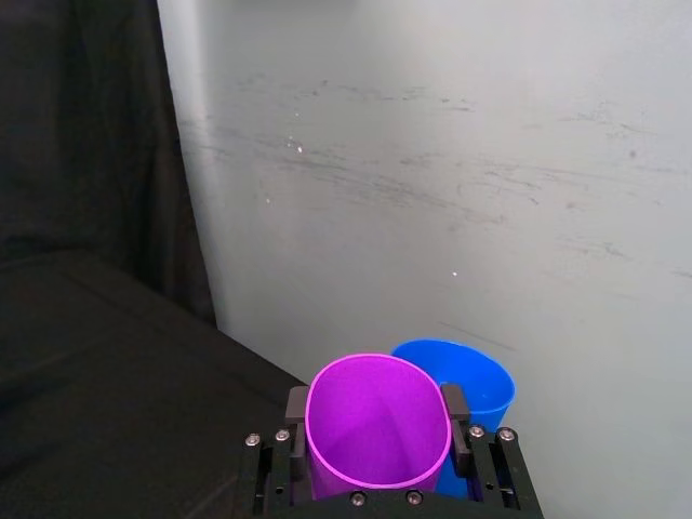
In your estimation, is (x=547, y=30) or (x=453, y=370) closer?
(x=453, y=370)

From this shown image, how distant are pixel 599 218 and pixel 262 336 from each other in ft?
2.482

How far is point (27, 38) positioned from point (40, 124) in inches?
4.71

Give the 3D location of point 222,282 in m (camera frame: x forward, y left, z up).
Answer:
(1.049, 0.303, -0.056)

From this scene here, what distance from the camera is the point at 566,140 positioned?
0.498 m

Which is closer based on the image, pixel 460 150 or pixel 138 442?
pixel 138 442

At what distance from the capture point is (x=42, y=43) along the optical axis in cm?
62.5

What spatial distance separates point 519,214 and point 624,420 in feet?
1.002

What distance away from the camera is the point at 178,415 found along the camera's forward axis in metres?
0.413

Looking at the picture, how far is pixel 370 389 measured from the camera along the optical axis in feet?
0.536

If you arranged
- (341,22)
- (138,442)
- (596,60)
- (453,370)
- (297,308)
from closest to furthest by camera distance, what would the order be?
(453,370), (138,442), (596,60), (341,22), (297,308)

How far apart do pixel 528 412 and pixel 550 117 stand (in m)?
0.426

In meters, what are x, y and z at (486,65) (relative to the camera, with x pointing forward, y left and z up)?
(0.528, -0.175, 0.243)

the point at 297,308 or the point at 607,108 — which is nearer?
the point at 607,108

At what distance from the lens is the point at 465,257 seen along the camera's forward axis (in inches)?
24.61

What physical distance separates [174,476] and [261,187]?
599 mm

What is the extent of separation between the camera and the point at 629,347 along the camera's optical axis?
1.724ft

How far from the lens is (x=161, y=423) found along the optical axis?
1.318ft

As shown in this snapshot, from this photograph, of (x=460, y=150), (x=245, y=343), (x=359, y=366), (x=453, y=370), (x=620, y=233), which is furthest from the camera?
(x=245, y=343)

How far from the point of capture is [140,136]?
29.91 inches

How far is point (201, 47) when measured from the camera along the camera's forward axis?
834 millimetres

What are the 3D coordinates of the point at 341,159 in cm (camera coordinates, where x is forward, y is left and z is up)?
(70.9, 0.7, 16.8)

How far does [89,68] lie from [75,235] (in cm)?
27.6
